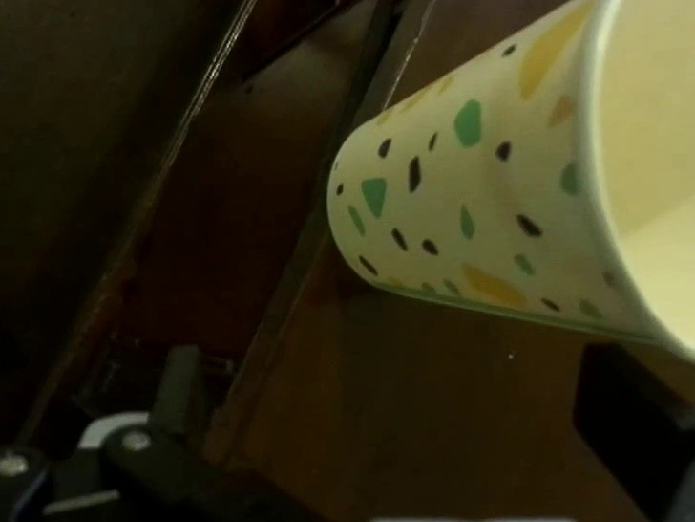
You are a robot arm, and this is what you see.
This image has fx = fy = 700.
Please compare the spot at (127, 54) and the spot at (333, 37) and say which is nearer to the camera.
spot at (333, 37)
The spot at (372, 324) and the spot at (637, 16): which of them is farther from the lens?
spot at (372, 324)
What is the distance between the camera and the spot at (1, 286), in cm? No need to be exact. Digits only.
41
So how far away from us is the spot at (365, 179) in this picture, in cm? No need to be exact. Digits only.
20
What's the camera's distance to the spot at (307, 471), in cm? No need to be exact. Digits only.
22
